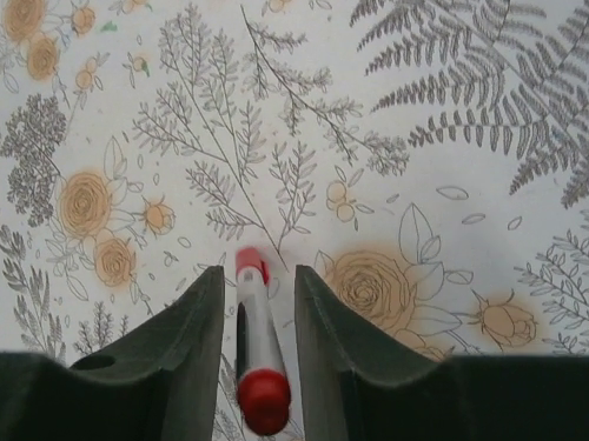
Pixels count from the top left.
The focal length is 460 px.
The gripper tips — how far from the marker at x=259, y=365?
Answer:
0.066 m
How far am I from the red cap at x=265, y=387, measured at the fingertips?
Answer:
0.072 m
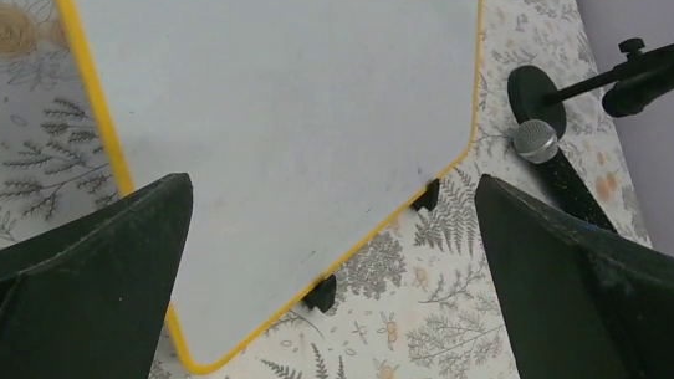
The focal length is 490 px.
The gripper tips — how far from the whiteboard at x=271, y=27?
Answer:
0.143 m
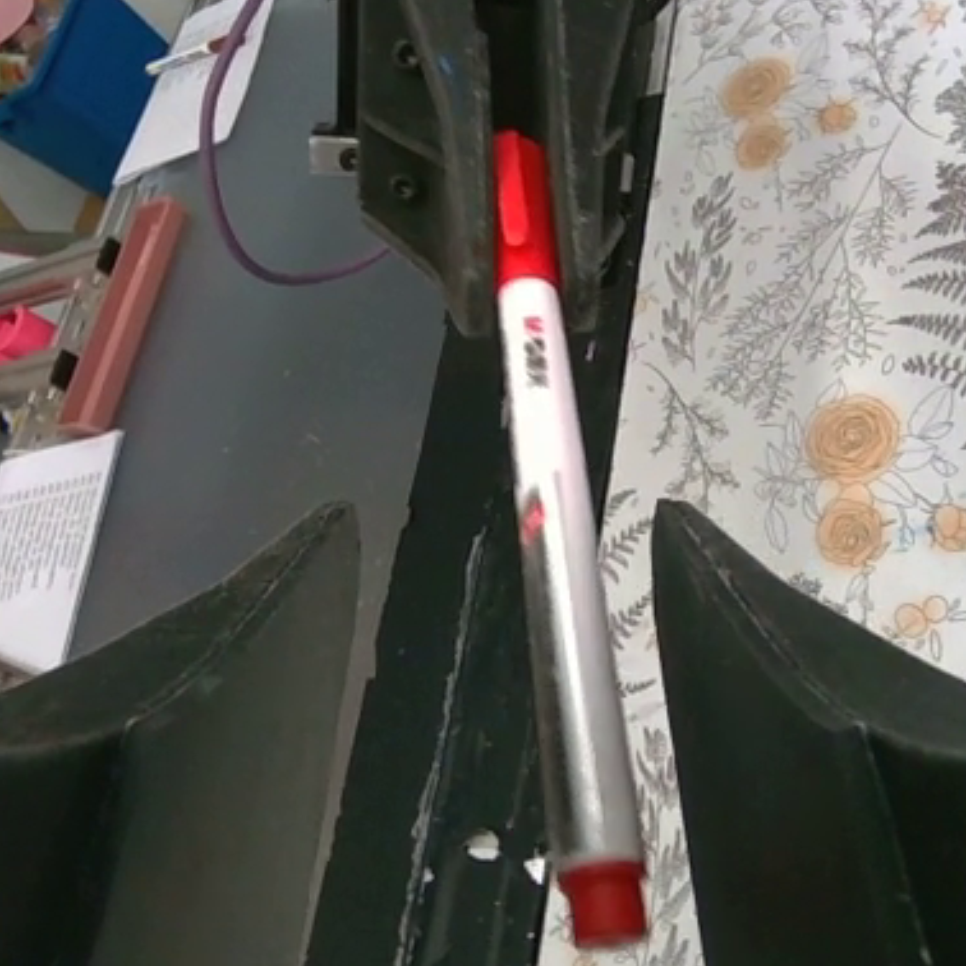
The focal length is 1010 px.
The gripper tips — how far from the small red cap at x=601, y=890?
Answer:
0.055 m
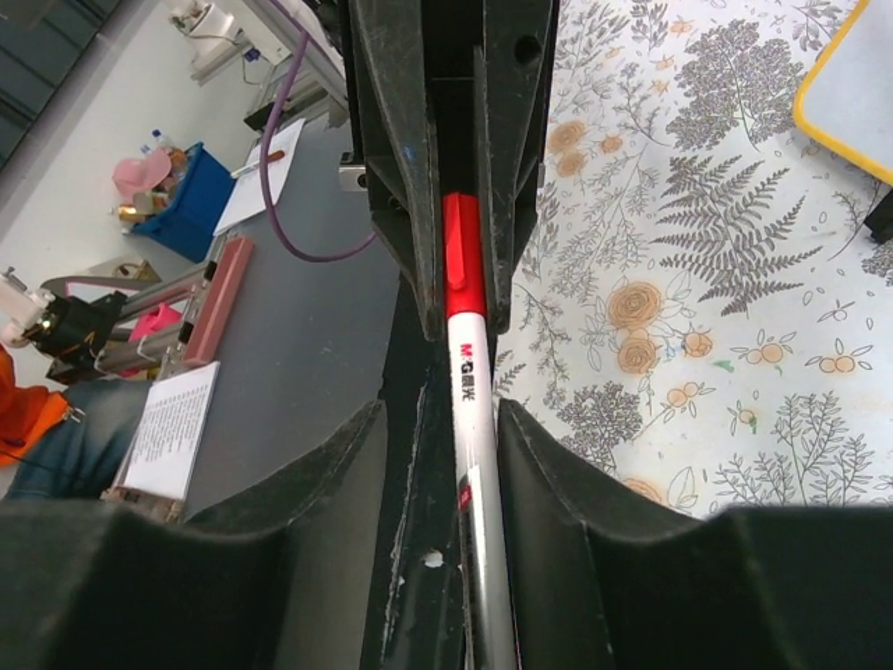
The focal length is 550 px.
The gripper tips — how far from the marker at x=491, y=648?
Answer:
0.059 m
